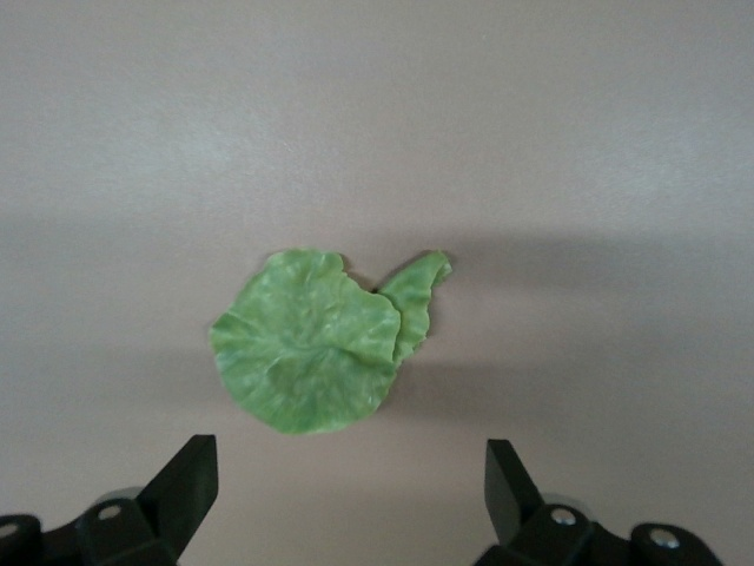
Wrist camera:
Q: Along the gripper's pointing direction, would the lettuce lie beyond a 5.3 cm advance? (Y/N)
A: Y.
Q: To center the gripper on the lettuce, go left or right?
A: Left.
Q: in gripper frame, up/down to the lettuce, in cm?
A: Up by 1.0 cm.
